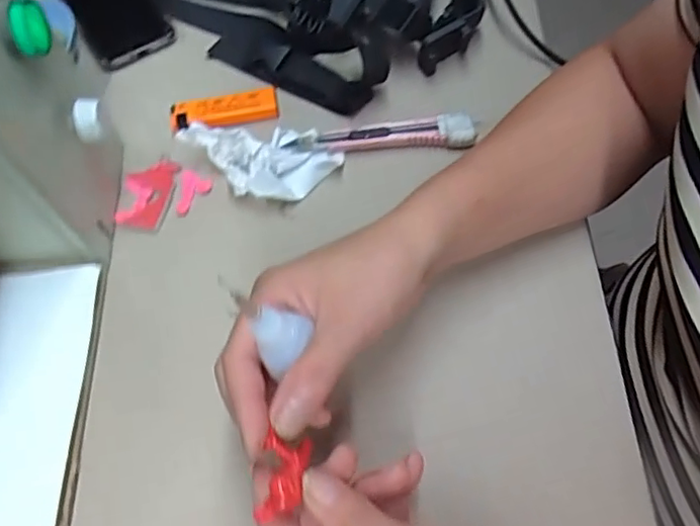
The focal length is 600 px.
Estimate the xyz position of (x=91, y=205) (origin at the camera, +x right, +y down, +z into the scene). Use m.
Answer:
(-0.168, -0.037, 0.392)

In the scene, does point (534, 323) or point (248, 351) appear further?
point (534, 323)

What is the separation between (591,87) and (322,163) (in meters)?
0.180

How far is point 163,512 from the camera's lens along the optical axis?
0.330m

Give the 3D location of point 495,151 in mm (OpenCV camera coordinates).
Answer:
(85, -66, 354)

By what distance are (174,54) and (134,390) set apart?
11.27 inches

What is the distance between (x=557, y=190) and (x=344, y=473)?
8.23 inches

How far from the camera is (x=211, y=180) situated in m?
0.432

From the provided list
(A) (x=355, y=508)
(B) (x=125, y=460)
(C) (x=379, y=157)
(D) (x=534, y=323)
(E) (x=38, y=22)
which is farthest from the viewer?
(C) (x=379, y=157)

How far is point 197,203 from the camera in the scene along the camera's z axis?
424mm

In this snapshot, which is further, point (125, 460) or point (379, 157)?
point (379, 157)

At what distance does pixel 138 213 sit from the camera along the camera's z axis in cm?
42.3

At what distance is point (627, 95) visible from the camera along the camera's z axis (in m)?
0.369

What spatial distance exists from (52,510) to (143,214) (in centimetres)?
19.3

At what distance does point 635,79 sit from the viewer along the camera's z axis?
0.363 meters

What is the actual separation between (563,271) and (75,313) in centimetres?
30.9

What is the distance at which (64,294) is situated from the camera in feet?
1.240

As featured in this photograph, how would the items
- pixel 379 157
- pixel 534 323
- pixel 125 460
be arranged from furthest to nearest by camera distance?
pixel 379 157 → pixel 534 323 → pixel 125 460

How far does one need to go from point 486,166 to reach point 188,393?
0.226 m

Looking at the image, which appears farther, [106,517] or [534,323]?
[534,323]

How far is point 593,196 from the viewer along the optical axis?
37.6 cm

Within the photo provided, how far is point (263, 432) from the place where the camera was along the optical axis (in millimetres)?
267

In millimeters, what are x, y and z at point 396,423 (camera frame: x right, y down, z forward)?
(27, 94, 353)
